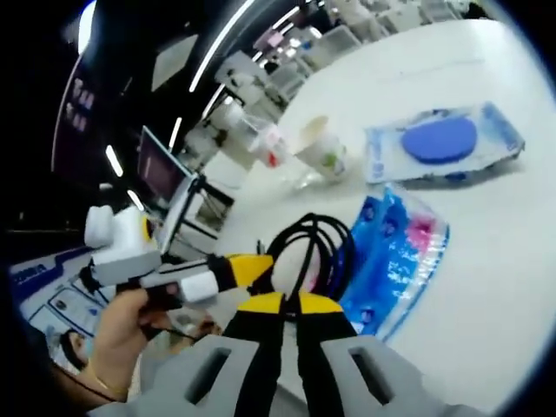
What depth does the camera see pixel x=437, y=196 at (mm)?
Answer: Pixel x=437, y=196 sits about 140 millimetres away.
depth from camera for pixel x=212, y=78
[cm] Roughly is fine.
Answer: 355 centimetres, roughly.
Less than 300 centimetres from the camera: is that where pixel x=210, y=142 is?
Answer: no
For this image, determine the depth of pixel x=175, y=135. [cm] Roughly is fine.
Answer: It's roughly 421 centimetres from the lens.
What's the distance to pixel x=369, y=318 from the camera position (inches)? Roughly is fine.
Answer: It's 5 inches away.
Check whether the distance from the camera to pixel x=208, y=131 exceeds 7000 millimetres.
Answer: no
